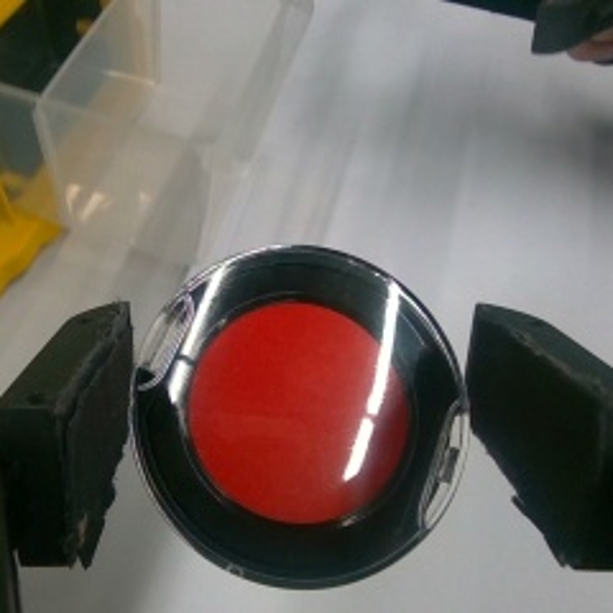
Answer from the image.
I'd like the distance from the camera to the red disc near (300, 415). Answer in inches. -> That's 3.3 in.
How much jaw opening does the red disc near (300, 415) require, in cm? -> roughly 3.3 cm
